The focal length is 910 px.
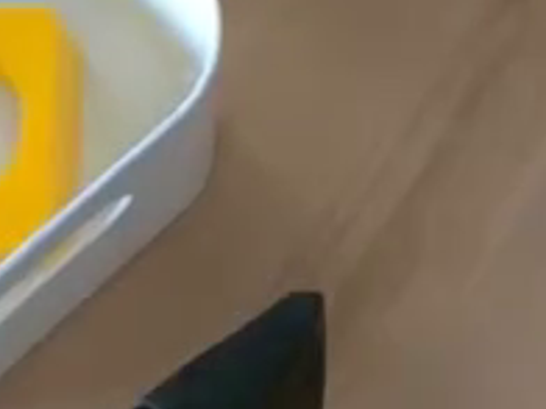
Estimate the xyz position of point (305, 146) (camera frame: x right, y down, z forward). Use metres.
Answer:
(0.010, -0.016, 0.256)

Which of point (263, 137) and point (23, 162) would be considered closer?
point (23, 162)

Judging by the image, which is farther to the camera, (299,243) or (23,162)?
(299,243)

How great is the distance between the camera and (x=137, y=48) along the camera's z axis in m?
0.262

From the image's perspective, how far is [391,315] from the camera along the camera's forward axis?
244 mm

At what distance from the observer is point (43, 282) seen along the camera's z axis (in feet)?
0.647

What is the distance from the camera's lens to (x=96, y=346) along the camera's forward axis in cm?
24.6

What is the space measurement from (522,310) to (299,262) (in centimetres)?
6.2

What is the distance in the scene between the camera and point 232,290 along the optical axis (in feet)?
0.812

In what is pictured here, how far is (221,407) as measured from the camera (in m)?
0.076

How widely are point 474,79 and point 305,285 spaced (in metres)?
0.077

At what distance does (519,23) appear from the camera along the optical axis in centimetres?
26.1

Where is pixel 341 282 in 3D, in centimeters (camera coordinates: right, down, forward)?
(1.9, 2.1, 24.7)

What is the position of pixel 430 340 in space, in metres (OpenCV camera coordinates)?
(0.043, 0.037, 0.242)

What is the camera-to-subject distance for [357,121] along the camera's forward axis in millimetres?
256

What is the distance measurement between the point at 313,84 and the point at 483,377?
0.311 feet

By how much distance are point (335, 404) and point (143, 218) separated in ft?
0.234

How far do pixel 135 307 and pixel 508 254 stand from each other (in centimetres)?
10.2

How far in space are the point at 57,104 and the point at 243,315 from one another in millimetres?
72

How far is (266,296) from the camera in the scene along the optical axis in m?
0.247
